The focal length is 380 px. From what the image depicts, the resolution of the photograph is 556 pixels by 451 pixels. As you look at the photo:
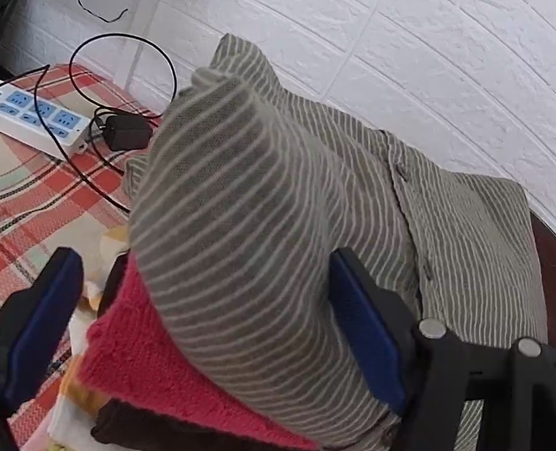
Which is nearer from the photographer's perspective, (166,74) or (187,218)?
(187,218)

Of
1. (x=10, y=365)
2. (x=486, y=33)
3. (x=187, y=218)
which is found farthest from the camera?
(x=486, y=33)

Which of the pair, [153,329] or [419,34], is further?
[419,34]

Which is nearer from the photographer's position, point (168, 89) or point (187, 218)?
point (187, 218)

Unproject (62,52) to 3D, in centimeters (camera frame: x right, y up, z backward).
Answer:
(-48.0, 38.5, -68.9)

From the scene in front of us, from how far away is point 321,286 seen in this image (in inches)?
4.43

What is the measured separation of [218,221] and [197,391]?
0.194 ft

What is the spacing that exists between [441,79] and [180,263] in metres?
0.615

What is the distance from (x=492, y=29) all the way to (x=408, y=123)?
0.228 m

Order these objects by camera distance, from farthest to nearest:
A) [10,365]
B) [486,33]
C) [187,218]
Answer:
[486,33]
[187,218]
[10,365]

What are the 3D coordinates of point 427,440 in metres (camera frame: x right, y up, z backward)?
(0.028, -0.039, -0.056)

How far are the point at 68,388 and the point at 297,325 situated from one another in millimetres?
107

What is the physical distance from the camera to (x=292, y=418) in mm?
111

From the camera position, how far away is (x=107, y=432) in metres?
0.126

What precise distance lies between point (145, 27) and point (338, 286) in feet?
2.318

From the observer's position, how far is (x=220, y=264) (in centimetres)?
8.9

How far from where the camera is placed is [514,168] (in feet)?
1.961

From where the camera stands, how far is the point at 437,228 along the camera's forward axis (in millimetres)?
167

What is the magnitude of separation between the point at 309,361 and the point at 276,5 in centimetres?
61.8

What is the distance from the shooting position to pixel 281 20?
0.580 metres

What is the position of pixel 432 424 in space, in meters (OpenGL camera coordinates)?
(0.030, -0.037, -0.059)

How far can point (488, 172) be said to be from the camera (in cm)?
61.7

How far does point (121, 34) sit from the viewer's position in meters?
0.641
